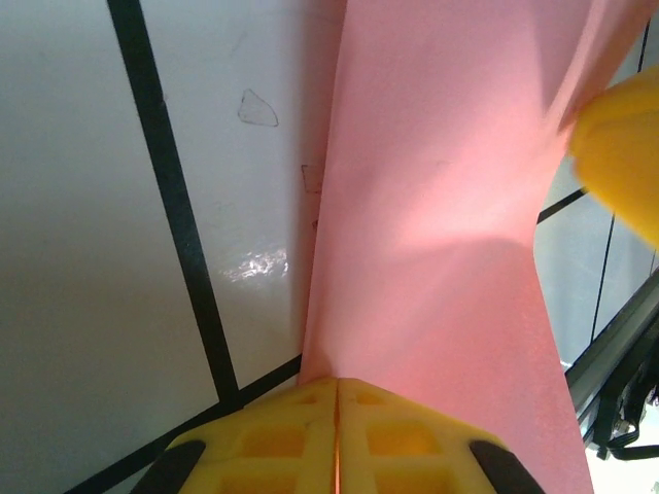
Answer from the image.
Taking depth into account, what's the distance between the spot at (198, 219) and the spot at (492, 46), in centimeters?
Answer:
The estimated distance from the spot at (492, 46) to the spot at (198, 219) is 7.8 centimetres.
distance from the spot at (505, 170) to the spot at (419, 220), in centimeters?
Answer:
The 3D distance between the spot at (505, 170) and the spot at (419, 220) comes to 3.7 centimetres.
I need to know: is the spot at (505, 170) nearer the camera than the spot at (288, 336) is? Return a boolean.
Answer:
False
